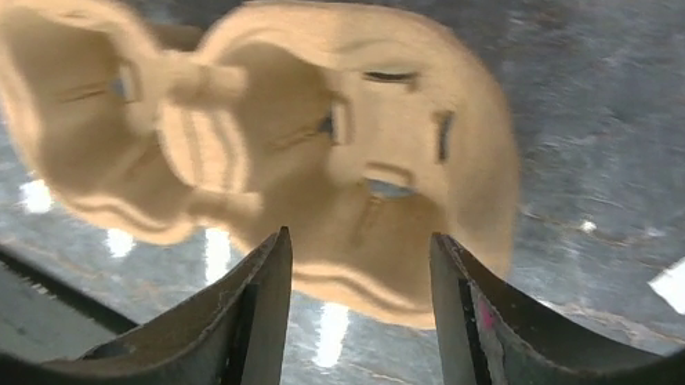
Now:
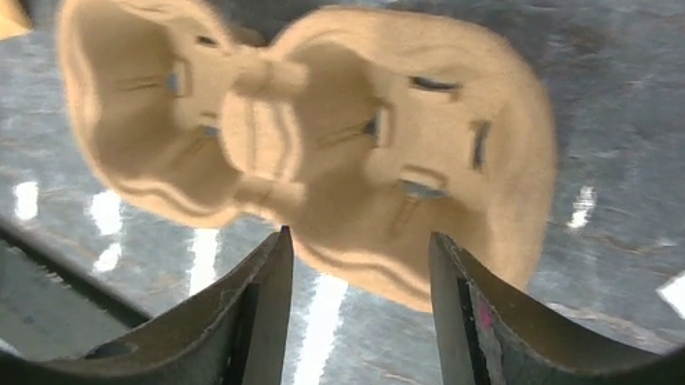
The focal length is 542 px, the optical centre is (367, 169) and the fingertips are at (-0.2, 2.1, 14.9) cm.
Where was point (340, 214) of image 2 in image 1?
[301, 221]
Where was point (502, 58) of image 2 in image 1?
[443, 51]
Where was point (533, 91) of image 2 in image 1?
[482, 84]
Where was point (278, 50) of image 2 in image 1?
[207, 53]
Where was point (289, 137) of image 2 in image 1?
[232, 147]
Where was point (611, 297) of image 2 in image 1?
[598, 291]
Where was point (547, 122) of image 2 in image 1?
[502, 115]
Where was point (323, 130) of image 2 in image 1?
[271, 135]
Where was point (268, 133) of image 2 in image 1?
[210, 144]
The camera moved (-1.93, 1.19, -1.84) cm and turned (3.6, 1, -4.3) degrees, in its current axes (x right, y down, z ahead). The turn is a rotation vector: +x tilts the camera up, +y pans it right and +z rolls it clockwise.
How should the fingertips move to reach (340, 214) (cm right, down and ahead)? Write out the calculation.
In image 1: (301, 221)
Lens distortion: small
With the camera's turn undone = (301, 221) rotated by (-3.6, -1, 4.3) degrees = (286, 250)
Parallax in x = 286 − 340 = -54 px
Pixels from centre = 286 − 367 = -81 px
Depth = (focal length × move right − pixels from centre × move ahead) / parallax = (542 × (-1.93) − (-81) × (-1.84)) / (-54) = (-1046.06 − 149.04) / (-54) = -1195.1 / (-54) = 22.1 cm
Right of the camera = (x − centre x) × depth / focal length = (340 − 367) × 22.1 / 542 = -1.1 cm
Down from the camera = (y − centre y) × depth / focal length = (214 − 169) × 22.1 / 542 = 1.8 cm
From the fingertips = (right, down, depth) − fingertips = (-1.1, 1.8, 22.1) − (-0.2, 2.1, 14.9) = (-0.9, -0.3, 7.2) cm
If I closed now, would that point be between the fingertips? no
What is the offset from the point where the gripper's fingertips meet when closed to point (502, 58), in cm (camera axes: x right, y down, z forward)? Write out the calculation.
In image 1: (443, 51)
Lens distortion: small
With the camera's turn undone = (443, 51) rotated by (-3.6, -1, 4.3) degrees = (440, 92)
Parallax in x = 440 − 502 = -62 px
Pixels from centre = 440 − 367 = 73 px
Depth = (focal length × move right − pixels from centre × move ahead) / parallax = (542 × (-1.93) − 73 × (-1.84)) / (-62) = (-1046.06 − (-134.32)) / (-62) = -911.74 / (-62) = 14.7 cm
Right of the camera = (x − centre x) × depth / focal length = (502 − 367) × 14.7 / 542 = 3.7 cm
Down from the camera = (y − centre y) × depth / focal length = (58 − 169) × 14.7 / 542 = -3.0 cm
From the fingertips = (right, down, depth) − fingertips = (3.7, -3.0, 14.7) − (-0.2, 2.1, 14.9) = (3.9, -5.1, -0.2) cm
If I closed now, would that point be between the fingertips? no
